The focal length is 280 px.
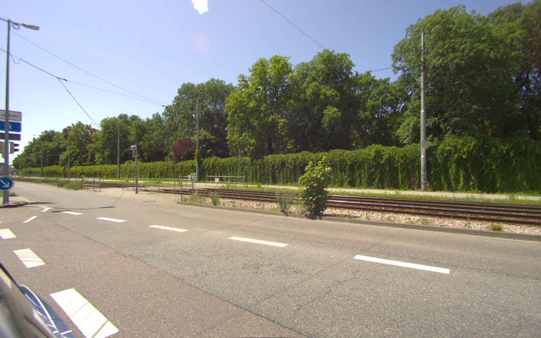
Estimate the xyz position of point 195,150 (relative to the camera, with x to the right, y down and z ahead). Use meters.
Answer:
(-10.24, -2.46, 40.72)

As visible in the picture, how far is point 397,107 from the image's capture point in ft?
142

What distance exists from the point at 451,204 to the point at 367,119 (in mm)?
29326

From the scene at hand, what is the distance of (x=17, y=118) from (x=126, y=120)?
59604mm

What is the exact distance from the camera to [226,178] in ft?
107

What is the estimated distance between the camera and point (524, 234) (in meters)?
6.14

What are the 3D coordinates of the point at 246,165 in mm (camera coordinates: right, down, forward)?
(-2176, -235, 30555)

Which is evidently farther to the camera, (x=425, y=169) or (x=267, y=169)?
(x=267, y=169)

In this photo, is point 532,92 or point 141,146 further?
point 141,146

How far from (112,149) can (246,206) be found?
62.4m

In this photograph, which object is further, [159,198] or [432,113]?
[432,113]

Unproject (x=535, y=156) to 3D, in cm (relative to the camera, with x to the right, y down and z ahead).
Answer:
(1496, -61, 1562)

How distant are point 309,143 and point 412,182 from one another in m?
13.8

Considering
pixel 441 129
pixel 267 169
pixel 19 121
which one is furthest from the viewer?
pixel 267 169

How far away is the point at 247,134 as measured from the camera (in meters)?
30.4

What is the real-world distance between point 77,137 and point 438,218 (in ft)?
296

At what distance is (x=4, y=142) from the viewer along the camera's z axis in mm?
13223

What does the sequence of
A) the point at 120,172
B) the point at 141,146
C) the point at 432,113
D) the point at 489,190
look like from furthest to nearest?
the point at 141,146, the point at 120,172, the point at 432,113, the point at 489,190

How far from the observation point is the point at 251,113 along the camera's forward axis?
31.5 meters

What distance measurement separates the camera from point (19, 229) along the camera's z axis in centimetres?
732

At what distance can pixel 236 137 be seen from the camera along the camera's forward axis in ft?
104

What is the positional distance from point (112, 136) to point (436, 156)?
67787mm

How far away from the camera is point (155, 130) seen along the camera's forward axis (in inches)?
2233
